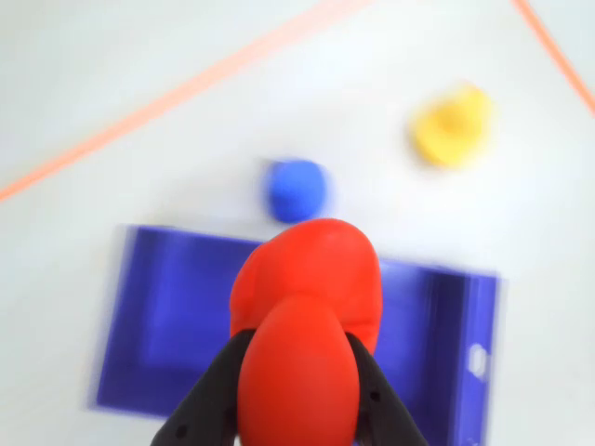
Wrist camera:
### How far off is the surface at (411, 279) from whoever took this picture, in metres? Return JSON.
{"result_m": 0.252}

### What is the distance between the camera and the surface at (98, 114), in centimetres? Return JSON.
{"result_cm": 30.7}

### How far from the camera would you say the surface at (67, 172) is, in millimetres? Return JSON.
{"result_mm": 294}

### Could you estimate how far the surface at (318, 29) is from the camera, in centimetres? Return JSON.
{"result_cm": 31.4}

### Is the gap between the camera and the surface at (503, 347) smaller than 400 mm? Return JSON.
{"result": true}

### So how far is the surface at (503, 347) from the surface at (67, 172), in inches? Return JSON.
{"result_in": 15.2}

